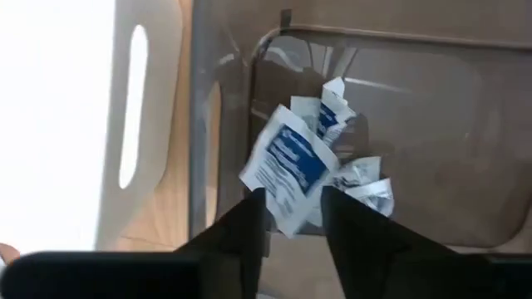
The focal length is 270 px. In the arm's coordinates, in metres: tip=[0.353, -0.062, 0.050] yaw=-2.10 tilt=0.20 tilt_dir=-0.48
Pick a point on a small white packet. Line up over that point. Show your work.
Small white packet: pixel (291, 167)
Where the gripper would land: (288, 180)
Offset right in the image ≈ 0.001 m
Offset up in the image ≈ 0.006 m
Image right, in the arm's axes = (cos(yaw), sin(yaw)) = (cos(-2.10), sin(-2.10)) = (-0.505, -0.863)
Image up, in the arm's axes = (-sin(yaw), cos(yaw)) = (0.863, -0.505)
Move = offset right × image right + offset up × image up = 0.001 × (-0.505, -0.863) + 0.006 × (0.863, -0.505) = (0.005, -0.004) m
Target = tip + move = (0.353, -0.062) + (0.005, -0.004) = (0.358, -0.066) m
Length of the move = √(0.005² + (-0.004)²) = 0.006 m
Lined up before the move (within 0.02 m)? 0.006 < 0.02, so yes
